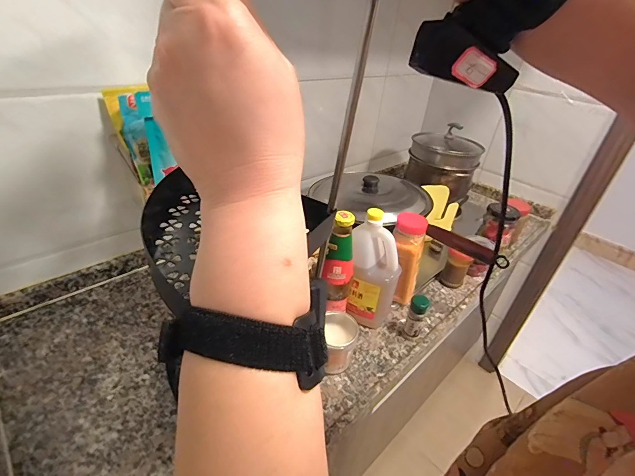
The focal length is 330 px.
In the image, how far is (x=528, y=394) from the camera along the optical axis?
5.299 feet

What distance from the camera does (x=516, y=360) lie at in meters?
1.767

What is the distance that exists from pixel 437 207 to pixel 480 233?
0.497 ft

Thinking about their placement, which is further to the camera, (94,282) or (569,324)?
(569,324)

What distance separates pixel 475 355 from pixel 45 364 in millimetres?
1851

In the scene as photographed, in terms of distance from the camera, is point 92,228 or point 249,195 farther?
point 92,228

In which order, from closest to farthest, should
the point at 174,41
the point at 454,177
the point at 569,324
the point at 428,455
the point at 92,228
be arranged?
the point at 174,41 < the point at 92,228 < the point at 454,177 < the point at 428,455 < the point at 569,324

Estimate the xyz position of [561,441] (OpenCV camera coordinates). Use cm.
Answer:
(15.1, 12.7, 20.7)

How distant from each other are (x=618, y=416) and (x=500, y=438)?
14.1 centimetres

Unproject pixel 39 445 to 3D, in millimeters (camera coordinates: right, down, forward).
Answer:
(-406, 303, 487)

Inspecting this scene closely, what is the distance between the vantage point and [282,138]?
16.2 cm

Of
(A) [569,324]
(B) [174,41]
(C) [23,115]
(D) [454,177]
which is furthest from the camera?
(A) [569,324]

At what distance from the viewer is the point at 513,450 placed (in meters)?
0.225

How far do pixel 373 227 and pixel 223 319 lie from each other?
1.676ft

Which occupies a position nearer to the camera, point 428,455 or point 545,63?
point 545,63

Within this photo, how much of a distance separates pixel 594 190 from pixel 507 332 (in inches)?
26.79

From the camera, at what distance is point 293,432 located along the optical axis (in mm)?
148

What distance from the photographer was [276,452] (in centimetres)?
14.4

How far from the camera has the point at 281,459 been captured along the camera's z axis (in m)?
0.144

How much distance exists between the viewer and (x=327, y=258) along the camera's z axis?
1.976ft

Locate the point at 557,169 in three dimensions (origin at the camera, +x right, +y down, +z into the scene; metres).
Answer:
(0.857, -0.244, 1.193)

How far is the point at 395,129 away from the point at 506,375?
4.371 feet

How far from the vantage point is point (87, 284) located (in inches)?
29.30
